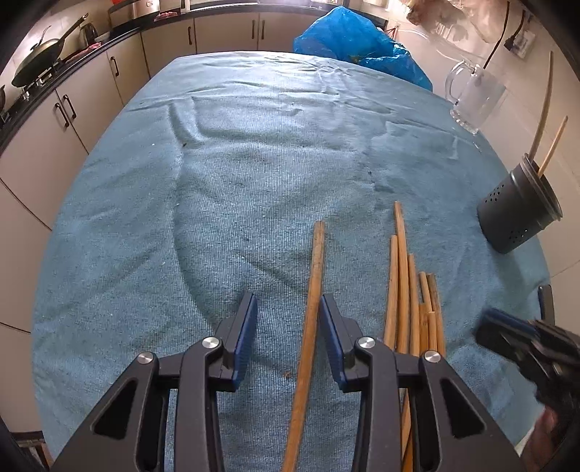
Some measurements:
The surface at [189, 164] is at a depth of 6.6 in.
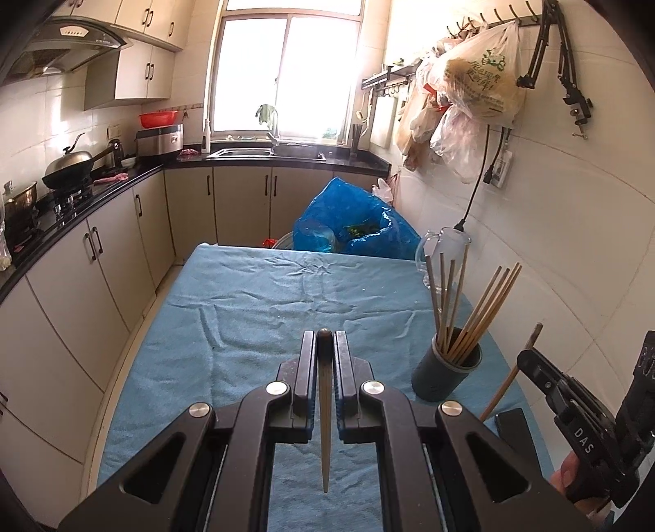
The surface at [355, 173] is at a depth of 56.8 in.
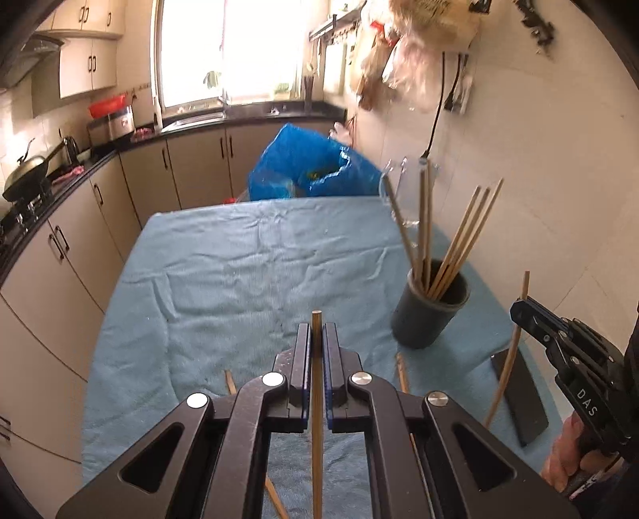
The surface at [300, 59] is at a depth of 53.6 in.
